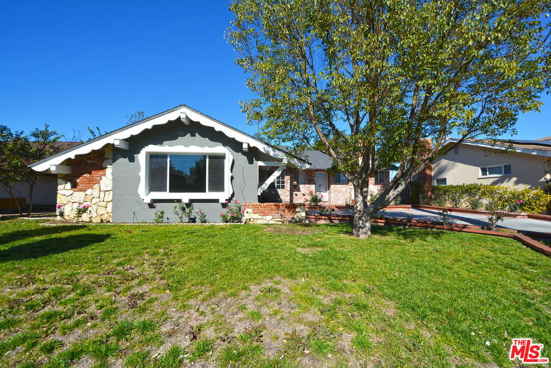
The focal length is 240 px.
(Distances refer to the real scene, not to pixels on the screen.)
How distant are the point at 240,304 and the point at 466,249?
19.9ft

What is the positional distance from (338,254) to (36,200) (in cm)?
2098

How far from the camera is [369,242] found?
6.58 m

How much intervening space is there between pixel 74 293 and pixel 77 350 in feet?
4.74

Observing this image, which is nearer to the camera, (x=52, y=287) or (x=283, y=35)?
(x=52, y=287)

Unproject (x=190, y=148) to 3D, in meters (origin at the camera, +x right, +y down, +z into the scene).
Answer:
(-3.31, -1.37, 9.13)

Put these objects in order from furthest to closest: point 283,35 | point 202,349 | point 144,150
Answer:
point 144,150 → point 283,35 → point 202,349

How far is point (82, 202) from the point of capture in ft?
29.1

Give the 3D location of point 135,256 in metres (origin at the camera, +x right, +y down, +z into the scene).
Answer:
(-2.92, 1.51, 4.92)

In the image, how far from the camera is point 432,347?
243cm

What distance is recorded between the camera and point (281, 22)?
695 cm

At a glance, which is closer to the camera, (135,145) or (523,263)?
(523,263)

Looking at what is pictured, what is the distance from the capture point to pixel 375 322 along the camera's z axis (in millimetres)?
2805

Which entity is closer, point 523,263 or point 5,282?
point 5,282

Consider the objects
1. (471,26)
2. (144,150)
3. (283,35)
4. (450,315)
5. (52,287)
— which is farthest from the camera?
(144,150)

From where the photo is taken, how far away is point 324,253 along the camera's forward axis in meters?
5.38

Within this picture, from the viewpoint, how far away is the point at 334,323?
278 cm

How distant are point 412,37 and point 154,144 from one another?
8.77 metres

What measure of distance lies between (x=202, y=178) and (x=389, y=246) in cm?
691

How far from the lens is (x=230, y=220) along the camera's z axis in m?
9.16

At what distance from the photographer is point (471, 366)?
221 centimetres

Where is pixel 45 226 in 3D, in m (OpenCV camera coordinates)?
(-7.58, 1.39, 7.77)

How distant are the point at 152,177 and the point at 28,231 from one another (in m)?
3.71
